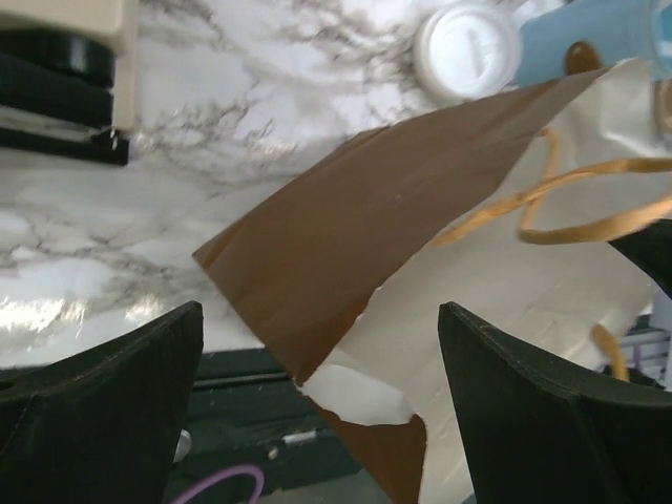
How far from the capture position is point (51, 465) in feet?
0.228

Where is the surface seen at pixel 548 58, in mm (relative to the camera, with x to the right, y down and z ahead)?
(233, -221, 452)

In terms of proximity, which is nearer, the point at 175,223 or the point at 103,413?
the point at 103,413

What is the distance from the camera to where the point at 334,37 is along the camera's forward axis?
1.295 feet

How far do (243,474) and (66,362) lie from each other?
1.234ft

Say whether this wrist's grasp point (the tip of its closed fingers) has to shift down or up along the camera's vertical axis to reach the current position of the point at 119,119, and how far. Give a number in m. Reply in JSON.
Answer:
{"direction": "up", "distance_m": 0.121}

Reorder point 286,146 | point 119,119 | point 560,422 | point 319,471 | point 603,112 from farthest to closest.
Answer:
point 319,471, point 286,146, point 119,119, point 603,112, point 560,422

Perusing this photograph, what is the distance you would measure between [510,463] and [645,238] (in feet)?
0.479

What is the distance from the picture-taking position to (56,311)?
0.326 meters

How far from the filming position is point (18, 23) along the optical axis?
119mm

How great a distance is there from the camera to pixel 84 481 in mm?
78

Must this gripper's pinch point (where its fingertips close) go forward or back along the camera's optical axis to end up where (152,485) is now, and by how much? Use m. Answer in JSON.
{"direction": "back", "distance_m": 0.042}

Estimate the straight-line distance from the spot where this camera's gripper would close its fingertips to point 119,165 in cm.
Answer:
25.9

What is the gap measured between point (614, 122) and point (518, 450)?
0.584 ft

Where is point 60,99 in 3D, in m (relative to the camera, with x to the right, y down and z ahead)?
(-0.084, -0.048, 0.122)

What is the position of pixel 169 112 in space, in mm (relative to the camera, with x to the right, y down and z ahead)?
(-142, -121, 342)

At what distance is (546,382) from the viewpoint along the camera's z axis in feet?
0.246

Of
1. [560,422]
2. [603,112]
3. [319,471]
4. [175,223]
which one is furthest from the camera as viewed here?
[319,471]

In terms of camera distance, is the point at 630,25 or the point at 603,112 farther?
the point at 630,25

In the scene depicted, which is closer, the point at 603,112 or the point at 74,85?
the point at 74,85

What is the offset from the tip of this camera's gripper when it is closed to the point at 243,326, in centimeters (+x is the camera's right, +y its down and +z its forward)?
(-8.5, 4.7, 24.5)

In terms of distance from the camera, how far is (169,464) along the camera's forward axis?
11.8cm

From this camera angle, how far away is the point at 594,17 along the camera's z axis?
0.405m

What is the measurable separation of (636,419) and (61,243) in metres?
0.374

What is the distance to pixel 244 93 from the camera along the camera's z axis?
0.366m

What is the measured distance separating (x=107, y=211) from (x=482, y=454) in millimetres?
332

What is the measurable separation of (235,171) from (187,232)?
0.228 feet
